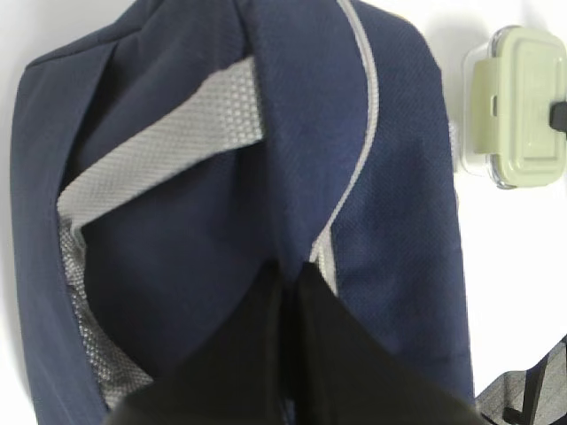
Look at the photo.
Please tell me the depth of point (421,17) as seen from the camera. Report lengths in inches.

Close to 17.0 inches.

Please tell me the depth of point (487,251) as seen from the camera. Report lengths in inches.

Close to 18.4 inches.

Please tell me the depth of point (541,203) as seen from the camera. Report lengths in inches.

Close to 19.9 inches.

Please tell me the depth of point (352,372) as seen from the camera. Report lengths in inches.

Close to 2.7 inches.

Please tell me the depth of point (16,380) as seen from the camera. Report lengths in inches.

Close to 11.4 inches.

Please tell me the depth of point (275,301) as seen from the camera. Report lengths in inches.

Close to 3.7 inches.

